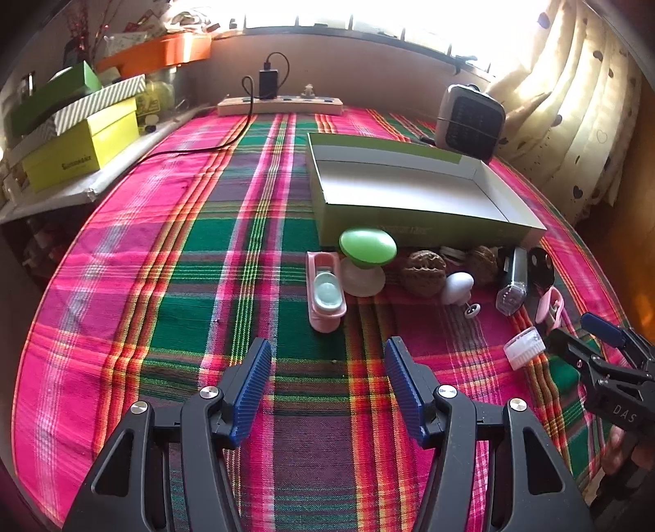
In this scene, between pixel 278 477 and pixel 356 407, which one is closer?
pixel 278 477

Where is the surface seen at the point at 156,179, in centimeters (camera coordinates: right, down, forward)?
(-19.4, -11.2, 22.3)

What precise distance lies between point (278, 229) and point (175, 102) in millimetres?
533

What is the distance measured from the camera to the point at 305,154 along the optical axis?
271 millimetres

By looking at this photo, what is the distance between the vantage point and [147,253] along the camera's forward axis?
155mm

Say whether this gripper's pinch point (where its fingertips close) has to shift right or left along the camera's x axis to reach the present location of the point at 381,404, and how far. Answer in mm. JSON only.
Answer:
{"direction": "right", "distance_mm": 27}

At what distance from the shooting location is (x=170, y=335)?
0.12m

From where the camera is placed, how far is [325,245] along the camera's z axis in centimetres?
17.0

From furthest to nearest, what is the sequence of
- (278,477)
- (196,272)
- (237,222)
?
(237,222)
(196,272)
(278,477)

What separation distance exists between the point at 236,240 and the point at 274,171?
106 millimetres

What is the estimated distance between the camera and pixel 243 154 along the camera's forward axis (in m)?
0.27

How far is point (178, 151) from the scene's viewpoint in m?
0.26

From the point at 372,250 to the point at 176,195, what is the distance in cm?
19.5

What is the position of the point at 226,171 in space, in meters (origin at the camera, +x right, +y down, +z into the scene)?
(-0.108, -0.114, 0.237)

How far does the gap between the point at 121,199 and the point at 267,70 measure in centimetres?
37.3

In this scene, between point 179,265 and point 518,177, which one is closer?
point 179,265

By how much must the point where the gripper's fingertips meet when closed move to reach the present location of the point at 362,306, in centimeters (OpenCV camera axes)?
(2.1, -1.8, 1.8)

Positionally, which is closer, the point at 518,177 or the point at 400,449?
the point at 400,449

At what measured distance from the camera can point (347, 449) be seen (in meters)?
0.10

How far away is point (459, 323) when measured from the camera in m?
0.15

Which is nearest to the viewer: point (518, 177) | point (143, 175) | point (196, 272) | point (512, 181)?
point (196, 272)

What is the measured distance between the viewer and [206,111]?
411 millimetres

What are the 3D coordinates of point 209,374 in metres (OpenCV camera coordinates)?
(-0.059, 0.048, 0.111)

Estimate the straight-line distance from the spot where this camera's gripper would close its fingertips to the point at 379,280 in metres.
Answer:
0.05

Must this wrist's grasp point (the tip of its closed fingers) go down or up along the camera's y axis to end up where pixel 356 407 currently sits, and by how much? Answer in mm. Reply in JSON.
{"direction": "down", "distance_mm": 27}

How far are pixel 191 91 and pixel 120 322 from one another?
2.075 ft

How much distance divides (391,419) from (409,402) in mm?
38
